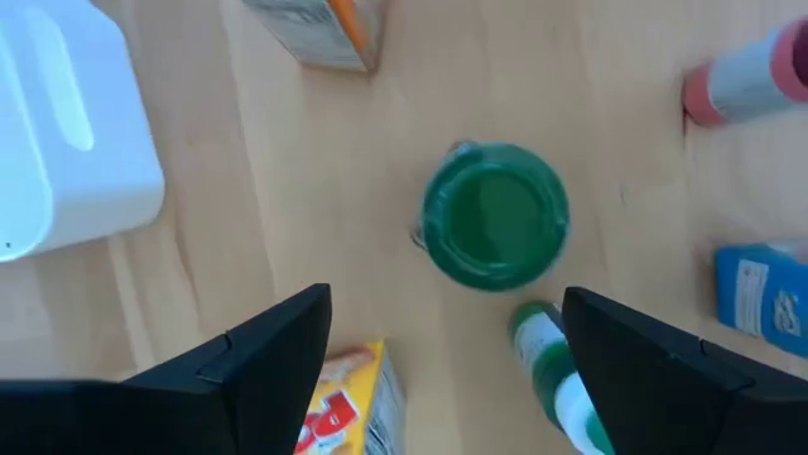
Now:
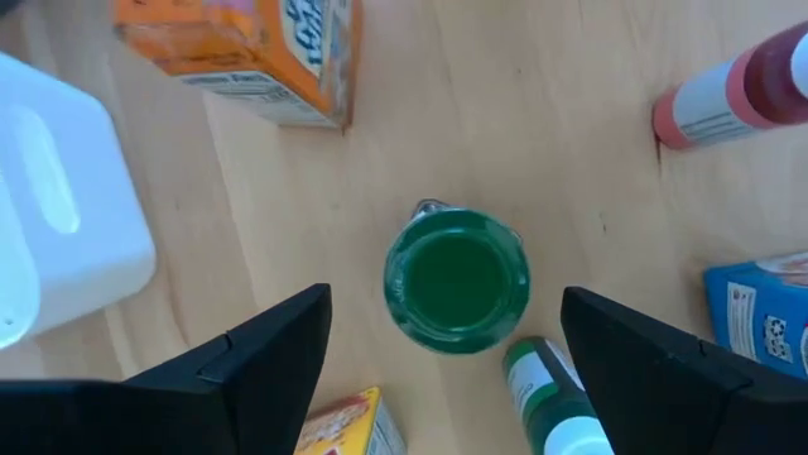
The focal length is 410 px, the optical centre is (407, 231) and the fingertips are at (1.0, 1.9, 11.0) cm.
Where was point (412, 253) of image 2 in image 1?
[454, 185]
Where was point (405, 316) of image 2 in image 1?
[442, 249]
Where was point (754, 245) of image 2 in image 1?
[767, 227]
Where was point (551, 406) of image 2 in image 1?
[561, 362]
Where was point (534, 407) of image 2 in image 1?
[546, 363]
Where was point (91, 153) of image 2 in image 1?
[106, 74]
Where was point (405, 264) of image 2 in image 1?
[446, 197]
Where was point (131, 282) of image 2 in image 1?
[138, 214]
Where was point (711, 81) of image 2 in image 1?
[749, 53]
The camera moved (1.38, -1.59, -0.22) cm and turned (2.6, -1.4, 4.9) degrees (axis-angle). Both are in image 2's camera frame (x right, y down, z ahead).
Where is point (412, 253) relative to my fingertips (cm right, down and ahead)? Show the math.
Same point in image 1: (454, 185)
Lens distortion: small
Without the rotation = (454, 185) rotated by (-2.6, 1.4, -4.9) degrees = (461, 199)
Parallax in y = 199 - 253 = -54 px
Pixels from centre = 199 - 231 = -32 px
Depth = (focal length × move down - pixels from centre × move ahead) / parallax = (410 × (-1.59) - (-32) × (-0.22)) / (-54) = (-651.9 - 7.04) / (-54) = -658.94 / (-54) = 12.2 cm
Right of the camera = (x - centre x) × depth / focal length = (412 - 407) × 12.2 / 410 = 0.1 cm
Down from the camera = (y - centre y) × depth / focal length = (253 - 231) × 12.2 / 410 = 0.7 cm
From the fingertips = (right, down, depth) - fingertips = (0.1, 0.7, 12.2) - (1.0, 1.9, 11.0) = (-0.9, -1.2, 1.2) cm
Would closing now pinch that exact spot? no
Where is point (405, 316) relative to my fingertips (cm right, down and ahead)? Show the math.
Same point in image 1: (442, 249)
Lens distortion: small
Without the rotation = (442, 249) rotated by (-2.6, 1.4, -4.9) degrees = (454, 264)
Parallax in y = 264 - 316 = -52 px
Pixels from centre = 264 - 231 = 33 px
Depth = (focal length × move down - pixels from centre × move ahead) / parallax = (410 × (-1.59) - 33 × (-0.22)) / (-52) = (-651.9 - (-7.26)) / (-52) = -644.64 / (-52) = 12.4 cm
Right of the camera = (x - centre x) × depth / focal length = (405 - 407) × 12.4 / 410 = -0.1 cm
Down from the camera = (y - centre y) × depth / focal length = (316 - 231) × 12.4 / 410 = 2.6 cm
From the fingertips = (right, down, depth) - fingertips = (-0.1, 2.6, 12.4) - (1.0, 1.9, 11.0) = (-1.1, 0.7, 1.4) cm
Would closing now pinch that exact spot? maybe
